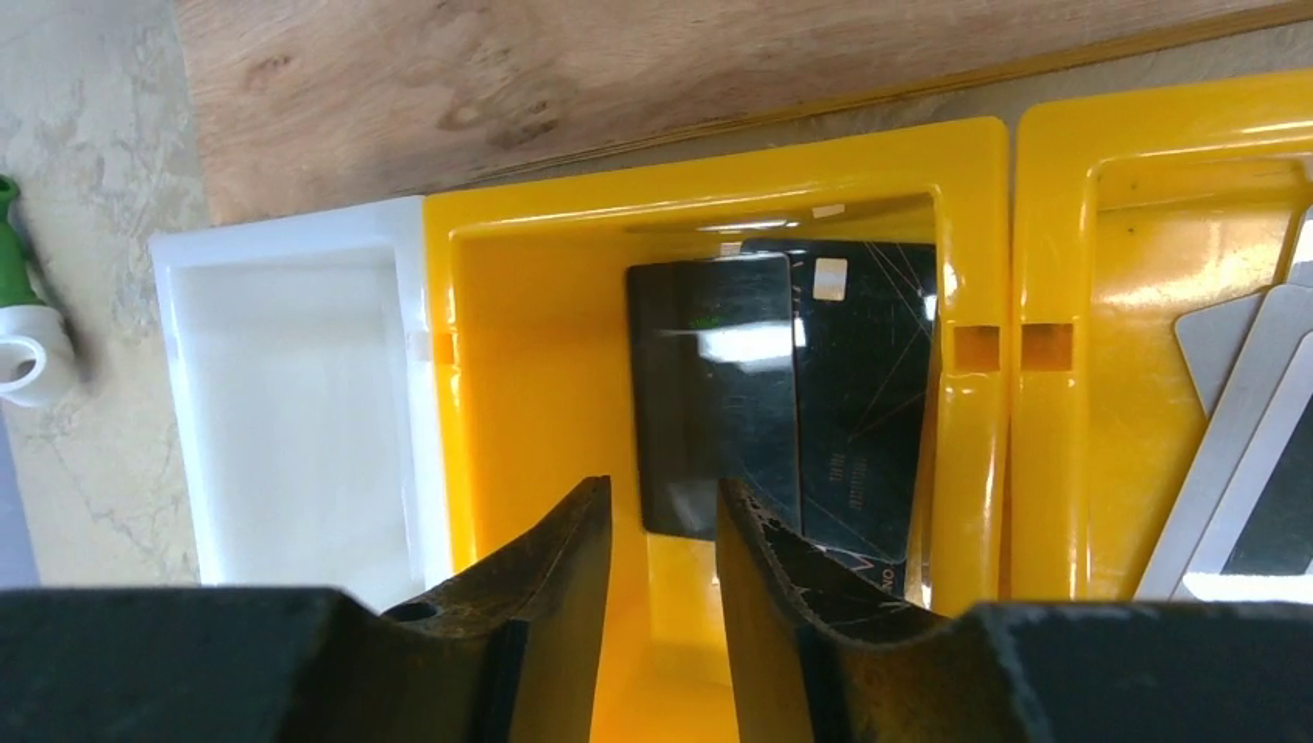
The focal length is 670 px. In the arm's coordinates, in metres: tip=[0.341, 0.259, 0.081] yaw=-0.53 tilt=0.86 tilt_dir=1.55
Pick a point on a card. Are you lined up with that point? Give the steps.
Card: pixel (1282, 321)
Going straight down, the gripper lands at: (758, 454)
Gap right in the picture ≈ 0.116 m
Gap up in the picture ≈ 0.039 m
Picture right, in the arm's axes = (cos(yaw), sin(yaw)) = (cos(-0.53), sin(-0.53)) = (0.863, -0.506)
Picture up, in the arm's axes = (-sin(yaw), cos(yaw)) = (0.506, 0.863)
Move = gap right * picture right + gap up * picture up = 0.116 * (0.863, -0.506) + 0.039 * (0.506, 0.863) = (0.120, -0.025) m
New position = tip + move = (0.341, 0.259) + (0.120, -0.025) = (0.461, 0.234) m
Distance to move = sqrt(0.120^2 + (-0.025)^2) = 0.123 m
Lined up (within 0.02 m)? 0.123 >= 0.02, so no
